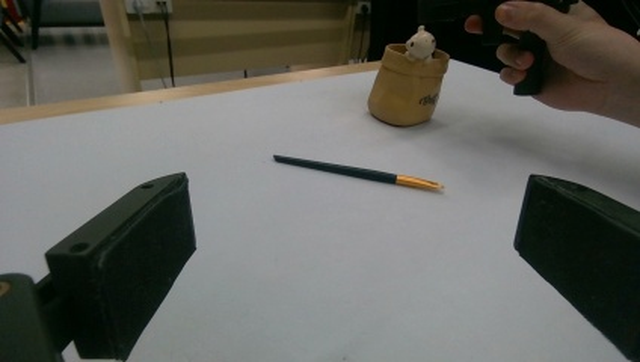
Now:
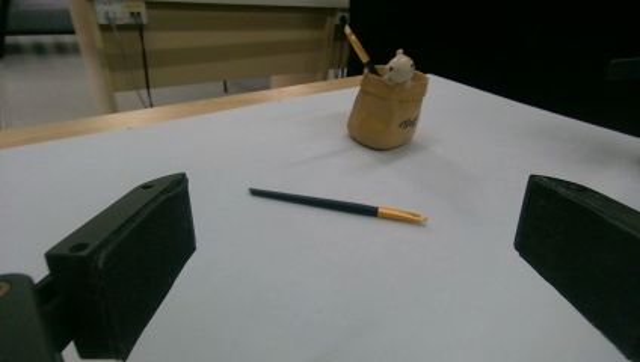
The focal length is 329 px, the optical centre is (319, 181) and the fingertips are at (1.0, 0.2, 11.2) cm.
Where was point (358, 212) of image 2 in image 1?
[377, 179]
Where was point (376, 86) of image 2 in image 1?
[397, 63]
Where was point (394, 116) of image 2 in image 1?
[414, 92]
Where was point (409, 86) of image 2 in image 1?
[430, 62]
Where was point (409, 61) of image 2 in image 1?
[430, 36]
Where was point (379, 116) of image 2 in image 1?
[399, 92]
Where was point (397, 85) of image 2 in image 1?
[418, 61]
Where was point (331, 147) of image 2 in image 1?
[351, 123]
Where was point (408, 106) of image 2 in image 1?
[428, 82]
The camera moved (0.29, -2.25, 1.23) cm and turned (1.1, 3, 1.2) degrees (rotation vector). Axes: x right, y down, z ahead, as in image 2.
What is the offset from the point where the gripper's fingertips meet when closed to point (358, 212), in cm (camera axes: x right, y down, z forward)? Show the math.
In image 1: (377, 179)
Lens distortion: small
Corrected for the turn = (377, 179) rotated by (-1.1, -3, -1.2) degrees = (359, 184)
Parallax in y = 184 - 212 = -28 px
Pixels from centre = 184 - 181 = 3 px
Depth = (focal length * move down - pixels from centre * move ahead) / parallax = (329 * (-2.25) - 3 * 1.23) / (-28) = (-740.25 - 3.69) / (-28) = -743.94 / (-28) = 26.6 cm
Right of the camera = (x - centre x) * depth / focal length = (358 - 319) * 26.6 / 329 = 3.2 cm
Down from the camera = (y - centre y) * depth / focal length = (212 - 181) * 26.6 / 329 = 2.5 cm
Offset = (right, down, depth) - fingertips = (3.2, 2.5, 26.6) - (1.0, 0.2, 11.2) = (2.2, 2.3, 15.4) cm
Between the fingers? no
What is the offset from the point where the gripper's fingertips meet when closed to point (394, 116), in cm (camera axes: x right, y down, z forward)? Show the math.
In image 1: (414, 92)
Lens distortion: small
Corrected for the turn = (414, 92) rotated by (-1.1, -3, -1.2) degrees = (393, 98)
Parallax in y = 98 - 116 = -18 px
Pixels from centre = 98 - 181 = -83 px
Depth = (focal length * move down - pixels from centre * move ahead) / parallax = (329 * (-2.25) - (-83) * 1.23) / (-18) = (-740.25 - (-102.09)) / (-18) = -638.16 / (-18) = 35.5 cm
Right of the camera = (x - centre x) * depth / focal length = (394 - 319) * 35.5 / 329 = 8.1 cm
Down from the camera = (y - centre y) * depth / focal length = (116 - 181) * 35.5 / 329 = -7.0 cm
Offset = (right, down, depth) - fingertips = (8.1, -7.0, 35.5) - (1.0, 0.2, 11.2) = (7.1, -7.2, 24.3) cm
Between the fingers? no
